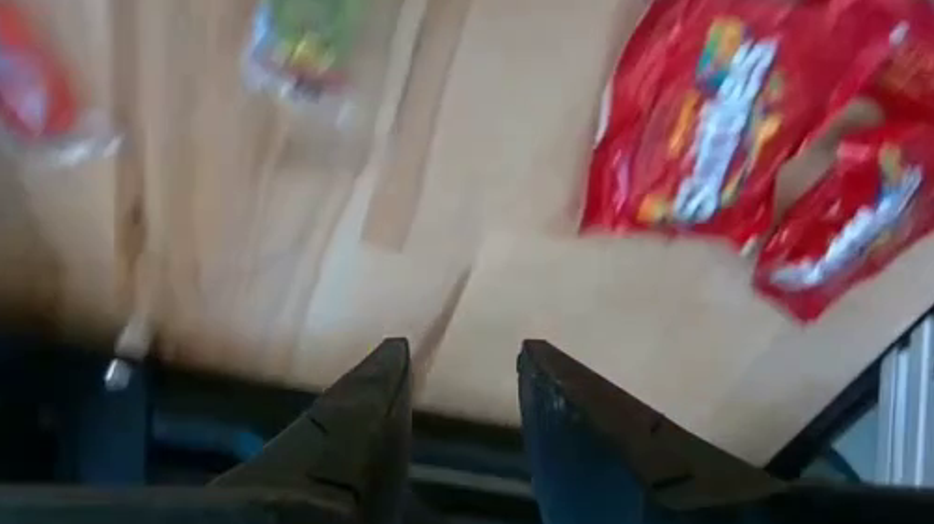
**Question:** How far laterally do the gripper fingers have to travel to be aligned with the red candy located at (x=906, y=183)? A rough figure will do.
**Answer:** right by 15 centimetres

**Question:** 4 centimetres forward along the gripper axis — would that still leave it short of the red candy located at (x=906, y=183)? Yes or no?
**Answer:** yes

